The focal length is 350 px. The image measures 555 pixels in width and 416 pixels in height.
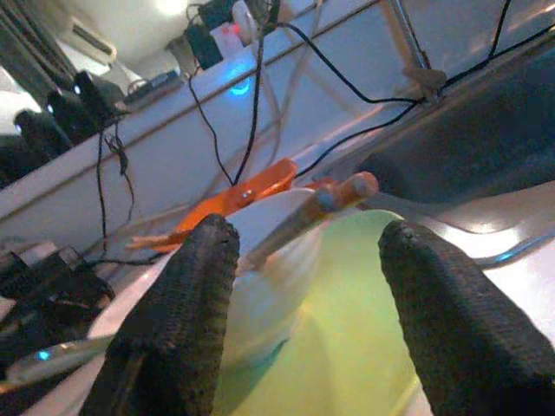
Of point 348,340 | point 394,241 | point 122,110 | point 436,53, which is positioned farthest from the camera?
point 436,53

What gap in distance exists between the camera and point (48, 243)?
1.803ft

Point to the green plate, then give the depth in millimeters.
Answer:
(348, 321), 188 millimeters

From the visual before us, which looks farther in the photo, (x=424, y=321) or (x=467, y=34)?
(x=467, y=34)

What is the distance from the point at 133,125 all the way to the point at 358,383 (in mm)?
527

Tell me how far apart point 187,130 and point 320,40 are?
262mm

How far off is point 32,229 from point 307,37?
55.1 cm

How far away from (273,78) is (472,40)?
0.367m

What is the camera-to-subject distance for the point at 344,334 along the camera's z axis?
0.181 metres

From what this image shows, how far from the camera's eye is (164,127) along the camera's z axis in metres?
0.568

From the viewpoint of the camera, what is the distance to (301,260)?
19.4cm

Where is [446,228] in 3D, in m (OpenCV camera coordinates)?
(0.111, 0.013, 0.232)

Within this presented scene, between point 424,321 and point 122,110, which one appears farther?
point 122,110

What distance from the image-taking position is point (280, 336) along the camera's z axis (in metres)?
0.195

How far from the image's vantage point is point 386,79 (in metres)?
0.600

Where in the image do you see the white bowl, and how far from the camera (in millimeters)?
[268, 286], 182 millimeters

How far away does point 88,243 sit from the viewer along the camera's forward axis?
23.61 inches

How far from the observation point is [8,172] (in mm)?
595

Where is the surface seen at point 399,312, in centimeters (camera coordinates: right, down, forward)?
(3.1, 2.7, 9.1)
